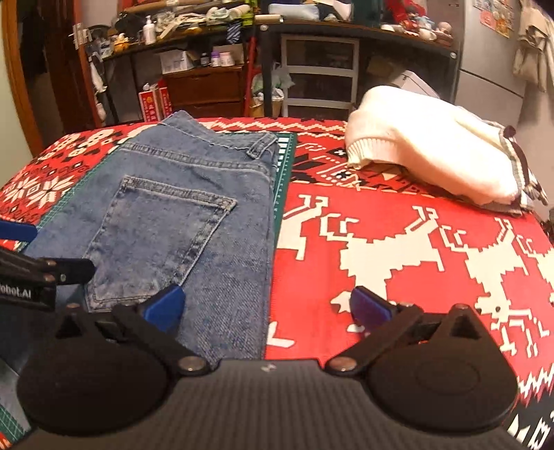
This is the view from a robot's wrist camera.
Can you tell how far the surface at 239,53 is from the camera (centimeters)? ~117.6 cm.
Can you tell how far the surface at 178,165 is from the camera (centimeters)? ~23.4 cm.
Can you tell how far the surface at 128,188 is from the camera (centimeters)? ~21.7 cm.
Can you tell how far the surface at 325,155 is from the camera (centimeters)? ~30.8 cm.
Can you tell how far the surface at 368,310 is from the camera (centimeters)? ~10.9 cm.
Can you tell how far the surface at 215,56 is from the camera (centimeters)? ~120.6 cm.
